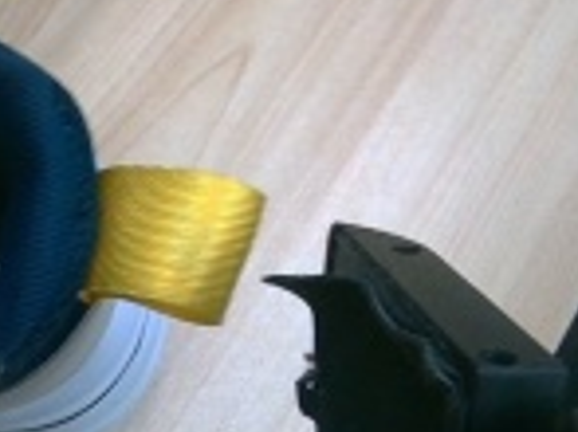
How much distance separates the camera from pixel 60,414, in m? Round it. That's 0.20 m.
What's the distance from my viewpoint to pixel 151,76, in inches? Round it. Somewhere near 9 in.
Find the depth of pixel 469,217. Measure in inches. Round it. Roughly 10 in.
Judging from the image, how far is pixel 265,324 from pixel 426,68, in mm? Approximately 93 mm.
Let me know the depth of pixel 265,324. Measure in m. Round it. 0.23 m.
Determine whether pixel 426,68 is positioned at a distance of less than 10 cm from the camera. No.
